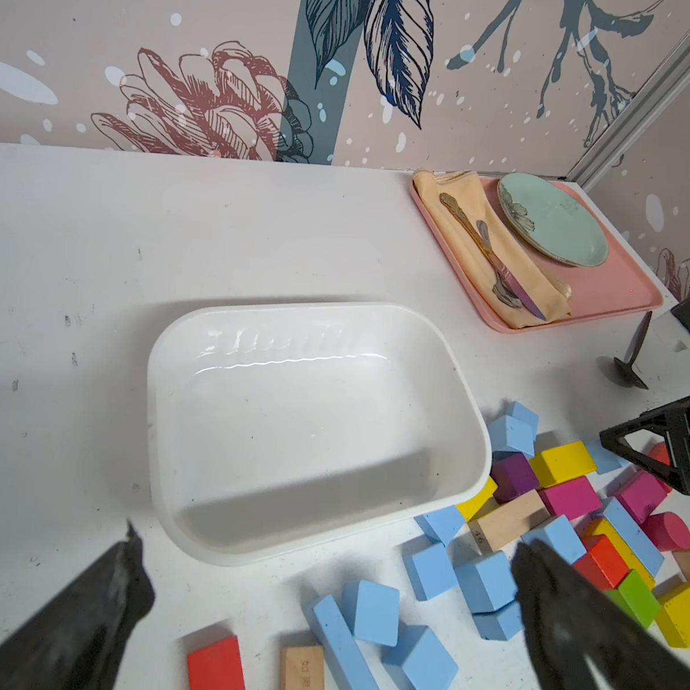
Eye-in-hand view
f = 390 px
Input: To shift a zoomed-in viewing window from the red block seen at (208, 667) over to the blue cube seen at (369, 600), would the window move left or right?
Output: right
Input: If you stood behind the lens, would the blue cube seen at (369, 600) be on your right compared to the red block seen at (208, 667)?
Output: yes
